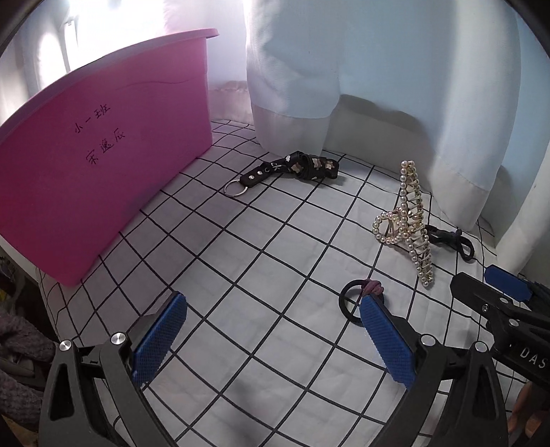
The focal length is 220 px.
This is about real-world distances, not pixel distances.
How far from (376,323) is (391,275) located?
0.101m

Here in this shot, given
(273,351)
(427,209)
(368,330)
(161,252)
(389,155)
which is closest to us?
(368,330)

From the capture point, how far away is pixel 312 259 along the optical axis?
0.188 meters

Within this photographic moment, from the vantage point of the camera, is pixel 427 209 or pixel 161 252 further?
pixel 427 209

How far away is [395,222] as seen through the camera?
176mm

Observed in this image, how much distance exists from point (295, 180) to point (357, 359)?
20.3 centimetres

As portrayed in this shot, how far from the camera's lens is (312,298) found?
0.538 feet

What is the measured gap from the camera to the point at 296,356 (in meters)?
0.134

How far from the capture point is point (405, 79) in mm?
191

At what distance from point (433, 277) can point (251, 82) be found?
316 millimetres

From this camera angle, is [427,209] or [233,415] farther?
[427,209]

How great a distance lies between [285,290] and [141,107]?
0.738ft

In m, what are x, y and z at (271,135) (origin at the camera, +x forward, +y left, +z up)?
(0.280, 0.005, 0.120)

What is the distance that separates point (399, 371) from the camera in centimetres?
5.9

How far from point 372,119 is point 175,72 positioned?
0.256 metres

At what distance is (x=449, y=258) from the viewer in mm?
178

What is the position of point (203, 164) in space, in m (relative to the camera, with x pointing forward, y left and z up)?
(0.288, 0.100, 0.084)

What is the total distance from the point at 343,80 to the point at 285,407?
356 mm

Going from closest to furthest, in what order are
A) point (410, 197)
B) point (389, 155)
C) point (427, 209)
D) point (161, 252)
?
point (410, 197)
point (161, 252)
point (427, 209)
point (389, 155)

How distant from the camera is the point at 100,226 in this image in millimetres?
178

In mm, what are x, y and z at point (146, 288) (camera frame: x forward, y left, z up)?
(169, 119, -59)

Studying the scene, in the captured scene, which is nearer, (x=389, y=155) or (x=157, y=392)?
(x=157, y=392)

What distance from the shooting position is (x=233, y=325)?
150 millimetres
